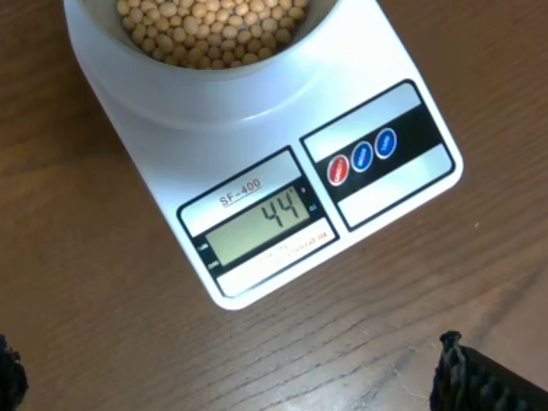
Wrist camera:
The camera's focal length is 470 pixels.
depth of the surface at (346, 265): 0.266 m.
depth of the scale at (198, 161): 0.238 m.
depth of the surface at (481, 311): 0.272 m.
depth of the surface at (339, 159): 0.249 m.
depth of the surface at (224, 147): 0.240 m.
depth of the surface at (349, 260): 0.266 m.
